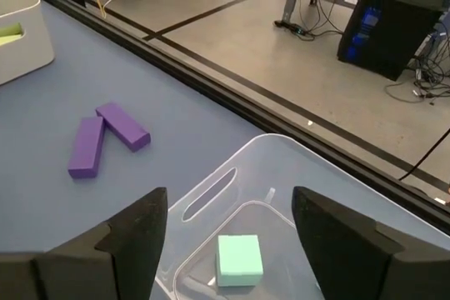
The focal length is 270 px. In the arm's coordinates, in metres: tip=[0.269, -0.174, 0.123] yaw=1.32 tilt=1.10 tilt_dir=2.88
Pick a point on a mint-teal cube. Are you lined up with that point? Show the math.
Mint-teal cube: at (237, 257)
Going straight down, the gripper lands at: (212, 289)
Gap right in the picture ~ 0.016 m
Gap up in the picture ~ 0.012 m
Picture right, in the arm's axes = (cos(yaw), sin(yaw)) = (cos(1.32), sin(1.32)) = (0.248, 0.969)
Picture up, in the arm's axes = (-sin(yaw), cos(yaw)) = (-0.969, 0.248)
Move = gap right * picture right + gap up * picture up = 0.016 * (0.248, 0.969) + 0.012 * (-0.969, 0.248) = (-0.008, 0.018) m
New position = tip + move = (0.269, -0.174) + (-0.008, 0.018) = (0.261, -0.156) m
Distance to move = sqrt((-0.008)**2 + 0.018**2) = 0.01970 m
Lined up (within 0.02 m)? 0.01970 < 0.02, so yes
